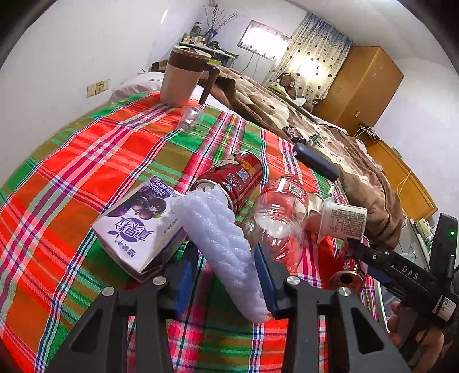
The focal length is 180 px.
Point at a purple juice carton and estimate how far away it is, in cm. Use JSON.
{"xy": [140, 227], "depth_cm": 10.8}
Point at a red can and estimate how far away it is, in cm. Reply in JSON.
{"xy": [232, 178], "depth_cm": 15.9}
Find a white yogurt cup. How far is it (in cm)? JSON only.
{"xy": [341, 218], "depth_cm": 18.1}
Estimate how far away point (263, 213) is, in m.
0.14
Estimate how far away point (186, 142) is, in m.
0.25
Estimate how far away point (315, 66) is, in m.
1.78
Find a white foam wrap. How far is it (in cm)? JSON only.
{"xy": [218, 244], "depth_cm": 9.9}
